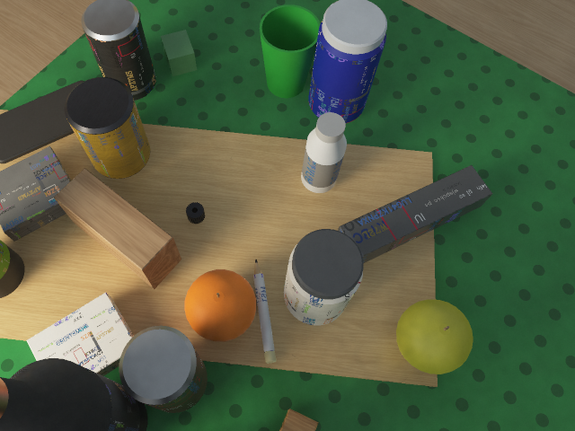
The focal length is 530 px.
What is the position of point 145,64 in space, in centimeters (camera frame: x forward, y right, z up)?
(65.6, -17.7, 18.9)

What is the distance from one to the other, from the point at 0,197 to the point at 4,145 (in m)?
0.089

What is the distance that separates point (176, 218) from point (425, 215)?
29.0 cm

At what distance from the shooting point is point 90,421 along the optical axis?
1.195ft

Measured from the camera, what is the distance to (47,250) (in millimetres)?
608

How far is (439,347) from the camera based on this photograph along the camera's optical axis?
1.716 feet

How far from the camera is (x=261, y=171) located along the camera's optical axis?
66.5 cm

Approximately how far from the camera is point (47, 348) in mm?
537

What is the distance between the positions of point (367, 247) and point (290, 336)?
12.9 centimetres

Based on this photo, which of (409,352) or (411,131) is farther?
(411,131)

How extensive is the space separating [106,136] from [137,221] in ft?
0.322

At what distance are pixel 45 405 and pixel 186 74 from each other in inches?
19.76

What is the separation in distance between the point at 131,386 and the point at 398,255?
33.6 centimetres

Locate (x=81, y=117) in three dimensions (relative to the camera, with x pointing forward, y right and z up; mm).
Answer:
(555, -218, 104)

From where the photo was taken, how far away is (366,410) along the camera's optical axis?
0.562 metres

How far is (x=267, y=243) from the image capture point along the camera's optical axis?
24.68 inches

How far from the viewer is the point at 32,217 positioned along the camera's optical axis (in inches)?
23.37

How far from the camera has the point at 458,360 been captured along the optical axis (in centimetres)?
53.0

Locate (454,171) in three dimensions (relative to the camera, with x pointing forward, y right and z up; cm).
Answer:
(68.3, 21.0, 5.6)
